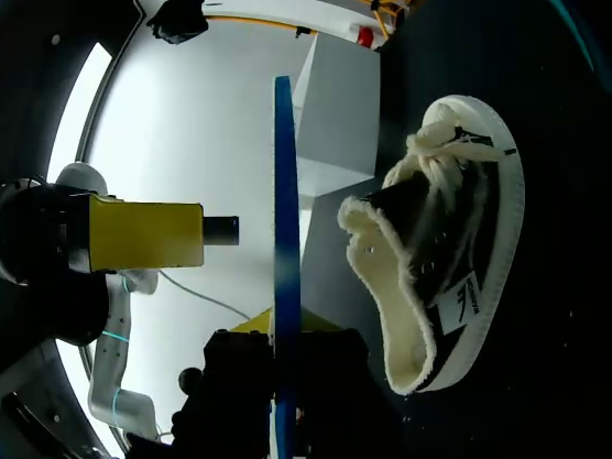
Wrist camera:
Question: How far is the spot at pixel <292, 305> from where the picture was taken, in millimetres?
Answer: Roughly 75 millimetres.

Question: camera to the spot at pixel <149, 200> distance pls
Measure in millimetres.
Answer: Somewhere near 1447 millimetres.

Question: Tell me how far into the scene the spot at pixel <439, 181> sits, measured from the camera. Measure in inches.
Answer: About 4.7 inches.

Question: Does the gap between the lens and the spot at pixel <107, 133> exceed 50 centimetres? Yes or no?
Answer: yes

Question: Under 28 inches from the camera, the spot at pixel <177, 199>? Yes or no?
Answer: no

